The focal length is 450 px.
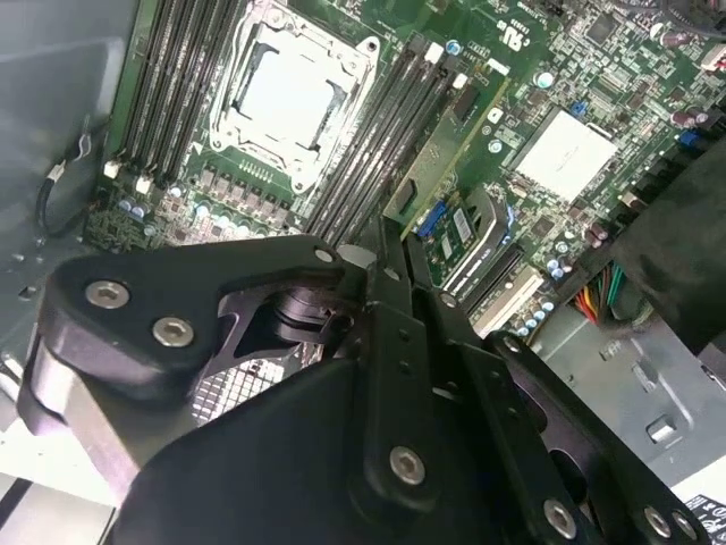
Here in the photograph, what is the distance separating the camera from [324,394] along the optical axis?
0.08 m

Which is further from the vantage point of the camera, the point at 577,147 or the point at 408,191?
the point at 577,147

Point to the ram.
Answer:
[445, 152]

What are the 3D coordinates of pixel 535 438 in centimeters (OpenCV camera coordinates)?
(3.2, 3.1, 8.1)

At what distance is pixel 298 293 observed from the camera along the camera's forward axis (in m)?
0.11

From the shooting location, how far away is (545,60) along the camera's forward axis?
0.25 metres

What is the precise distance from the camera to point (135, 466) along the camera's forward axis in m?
0.06

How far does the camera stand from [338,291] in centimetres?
11.9

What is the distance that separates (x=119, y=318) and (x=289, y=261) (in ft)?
0.14

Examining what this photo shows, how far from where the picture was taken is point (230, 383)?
39.5cm

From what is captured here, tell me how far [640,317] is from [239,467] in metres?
0.26

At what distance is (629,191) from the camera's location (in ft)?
0.93

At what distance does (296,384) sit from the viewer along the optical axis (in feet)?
0.25

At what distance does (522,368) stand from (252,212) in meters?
0.23

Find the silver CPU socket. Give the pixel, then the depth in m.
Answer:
(285,95), 0.254 m

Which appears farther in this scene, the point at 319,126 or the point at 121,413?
the point at 319,126

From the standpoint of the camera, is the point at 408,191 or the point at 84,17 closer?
the point at 408,191

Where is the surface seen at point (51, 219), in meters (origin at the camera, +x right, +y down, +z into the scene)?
(-0.180, -0.029, 0.258)

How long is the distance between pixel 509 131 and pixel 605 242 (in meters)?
0.10
